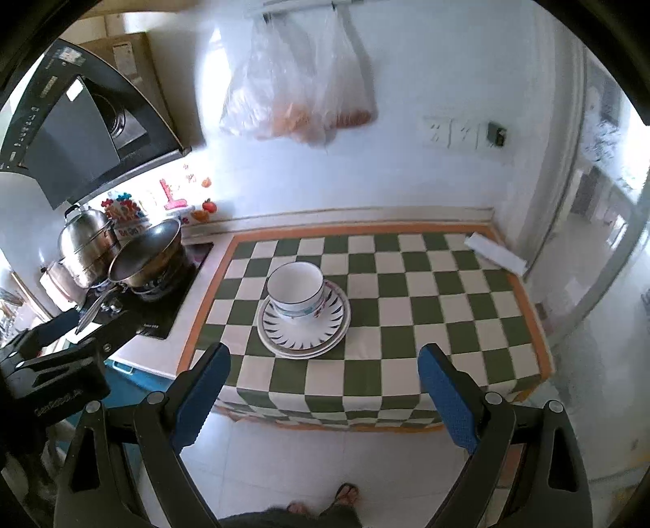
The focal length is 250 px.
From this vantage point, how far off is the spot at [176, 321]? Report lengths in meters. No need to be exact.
It's roughly 0.63 meters from the lens.
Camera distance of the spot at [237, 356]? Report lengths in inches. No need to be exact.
Approximately 21 inches.
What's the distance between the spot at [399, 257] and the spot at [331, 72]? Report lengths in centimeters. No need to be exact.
Best guess: 51 centimeters.
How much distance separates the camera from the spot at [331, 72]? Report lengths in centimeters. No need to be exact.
40 centimeters.
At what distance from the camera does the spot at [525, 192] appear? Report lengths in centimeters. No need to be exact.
About 54 centimeters from the camera.
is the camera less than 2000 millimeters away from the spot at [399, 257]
Yep
